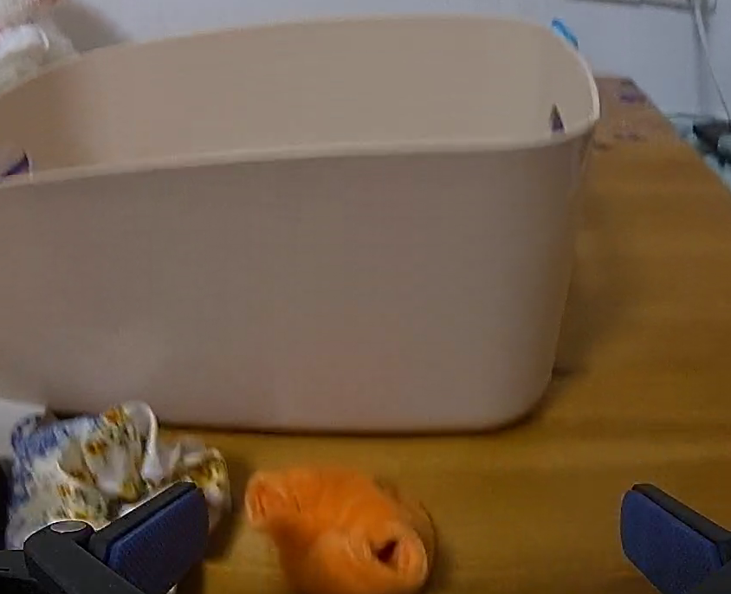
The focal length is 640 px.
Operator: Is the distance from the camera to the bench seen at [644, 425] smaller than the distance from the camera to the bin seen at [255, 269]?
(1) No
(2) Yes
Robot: 1
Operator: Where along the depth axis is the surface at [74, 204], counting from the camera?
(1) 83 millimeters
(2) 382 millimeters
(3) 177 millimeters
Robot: 3
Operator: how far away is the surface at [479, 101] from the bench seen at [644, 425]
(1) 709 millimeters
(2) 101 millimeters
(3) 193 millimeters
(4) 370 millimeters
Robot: 3
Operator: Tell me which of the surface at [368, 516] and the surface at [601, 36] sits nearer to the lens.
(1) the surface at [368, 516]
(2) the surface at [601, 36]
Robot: 1
